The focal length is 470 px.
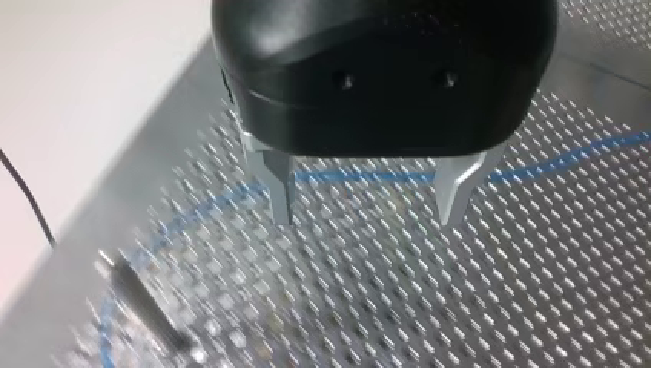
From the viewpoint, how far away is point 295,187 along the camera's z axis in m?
0.396

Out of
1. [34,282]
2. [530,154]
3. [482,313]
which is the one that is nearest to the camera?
[34,282]

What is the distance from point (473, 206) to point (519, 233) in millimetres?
45

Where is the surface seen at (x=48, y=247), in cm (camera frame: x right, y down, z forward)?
(-20.7, 3.6, 34.3)

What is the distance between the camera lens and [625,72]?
1.717 ft

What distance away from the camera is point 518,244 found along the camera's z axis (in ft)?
1.320

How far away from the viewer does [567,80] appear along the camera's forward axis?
0.503 m

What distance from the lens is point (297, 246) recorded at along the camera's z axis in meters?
0.372

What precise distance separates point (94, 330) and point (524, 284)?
329 mm

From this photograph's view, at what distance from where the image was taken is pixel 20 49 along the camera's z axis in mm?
417

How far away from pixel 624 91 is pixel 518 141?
0.528 feet

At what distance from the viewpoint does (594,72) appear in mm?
516

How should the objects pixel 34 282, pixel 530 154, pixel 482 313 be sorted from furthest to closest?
pixel 530 154 → pixel 482 313 → pixel 34 282

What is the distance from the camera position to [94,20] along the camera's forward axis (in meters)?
0.444

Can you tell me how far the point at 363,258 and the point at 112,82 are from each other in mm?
270

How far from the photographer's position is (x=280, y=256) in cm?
36.6

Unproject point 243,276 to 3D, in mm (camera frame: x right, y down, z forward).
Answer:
(-66, 60, 355)

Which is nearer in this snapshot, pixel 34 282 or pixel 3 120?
pixel 34 282

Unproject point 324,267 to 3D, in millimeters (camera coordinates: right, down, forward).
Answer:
(-5, 55, 367)

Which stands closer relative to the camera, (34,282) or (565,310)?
(34,282)

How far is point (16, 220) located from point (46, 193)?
2.8 centimetres

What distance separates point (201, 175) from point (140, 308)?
16.3 centimetres

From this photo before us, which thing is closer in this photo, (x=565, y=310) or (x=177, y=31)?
(x=565, y=310)
